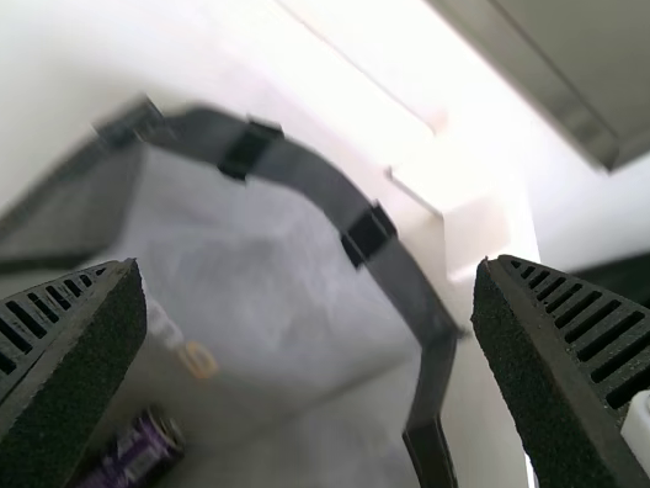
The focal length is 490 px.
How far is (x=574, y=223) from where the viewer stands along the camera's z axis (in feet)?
2.103

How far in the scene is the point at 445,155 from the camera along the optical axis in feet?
1.237

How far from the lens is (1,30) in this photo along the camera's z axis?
1.082 feet

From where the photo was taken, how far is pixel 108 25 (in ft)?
1.066

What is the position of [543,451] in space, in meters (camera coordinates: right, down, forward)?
(0.036, 0.034, 0.077)

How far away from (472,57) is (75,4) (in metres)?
0.331

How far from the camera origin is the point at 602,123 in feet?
1.640

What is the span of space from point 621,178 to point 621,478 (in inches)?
24.08

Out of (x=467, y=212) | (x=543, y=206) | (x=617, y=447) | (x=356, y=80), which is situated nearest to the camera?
(x=617, y=447)

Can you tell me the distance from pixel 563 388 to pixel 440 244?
0.345m

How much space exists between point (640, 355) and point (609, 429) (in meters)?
0.017

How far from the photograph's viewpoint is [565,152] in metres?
0.540

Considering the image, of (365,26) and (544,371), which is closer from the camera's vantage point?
(544,371)

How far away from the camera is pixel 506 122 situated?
51.0 cm

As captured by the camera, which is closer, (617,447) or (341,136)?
(617,447)

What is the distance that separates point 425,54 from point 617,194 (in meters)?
0.324

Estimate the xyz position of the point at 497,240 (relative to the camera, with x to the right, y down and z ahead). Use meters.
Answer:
(0.131, -0.002, 0.361)

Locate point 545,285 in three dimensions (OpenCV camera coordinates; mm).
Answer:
(45, 8, 97)

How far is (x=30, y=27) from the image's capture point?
328mm

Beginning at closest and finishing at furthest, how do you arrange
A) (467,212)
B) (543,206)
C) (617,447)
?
(617,447) → (467,212) → (543,206)

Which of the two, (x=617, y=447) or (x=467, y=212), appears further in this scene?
(x=467, y=212)

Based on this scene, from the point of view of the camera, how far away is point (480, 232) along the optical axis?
0.377m

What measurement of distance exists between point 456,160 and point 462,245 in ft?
0.221
